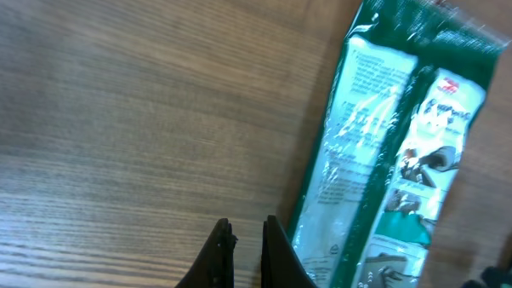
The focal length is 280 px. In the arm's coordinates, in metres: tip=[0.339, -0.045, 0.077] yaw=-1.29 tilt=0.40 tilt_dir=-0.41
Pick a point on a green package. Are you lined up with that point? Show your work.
Green package: at (419, 59)
Spot straight below the gripper: (210, 166)
Offset right in the image ≈ 0.148 m
Offset up in the image ≈ 0.073 m
Image right, in the arm's axes = (cos(yaw), sin(yaw)) = (cos(-1.29), sin(-1.29)) = (0.277, -0.961)
Image up, in the arm's axes = (-sin(yaw), cos(yaw)) = (0.961, 0.277)
Move = offset right × image right + offset up × image up = 0.148 × (0.277, -0.961) + 0.073 × (0.961, 0.277) = (0.111, -0.122) m
Goal = tip + move = (0.339, -0.045) + (0.111, -0.122) = (0.450, -0.167) m
Distance to move = √(0.111² + (-0.122)²) = 0.165 m
Lined up (within 0.02 m)? 0.165 ≥ 0.02, so no
